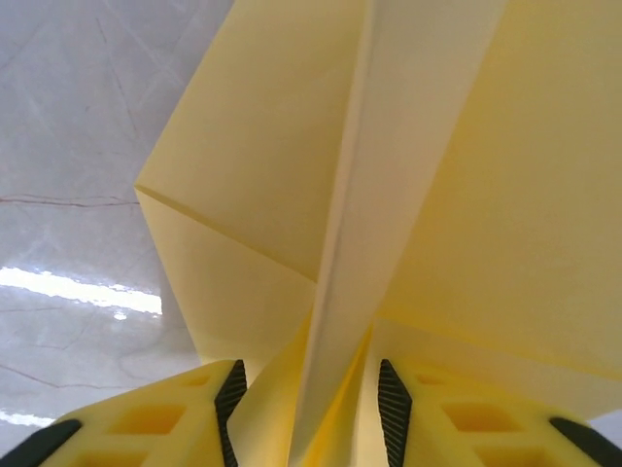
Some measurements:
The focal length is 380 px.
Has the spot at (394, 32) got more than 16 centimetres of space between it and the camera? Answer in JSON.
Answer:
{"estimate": false}
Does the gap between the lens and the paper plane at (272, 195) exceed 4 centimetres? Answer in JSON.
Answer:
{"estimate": true}
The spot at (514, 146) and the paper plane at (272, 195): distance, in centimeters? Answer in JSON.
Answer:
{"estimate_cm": 6.1}
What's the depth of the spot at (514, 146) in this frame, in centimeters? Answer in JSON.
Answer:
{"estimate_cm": 9.5}
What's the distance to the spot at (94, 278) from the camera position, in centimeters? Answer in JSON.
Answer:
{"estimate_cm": 9.2}
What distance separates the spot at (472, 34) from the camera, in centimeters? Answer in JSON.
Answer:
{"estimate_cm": 8.5}
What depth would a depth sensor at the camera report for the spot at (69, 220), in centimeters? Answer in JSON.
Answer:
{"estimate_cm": 8.6}
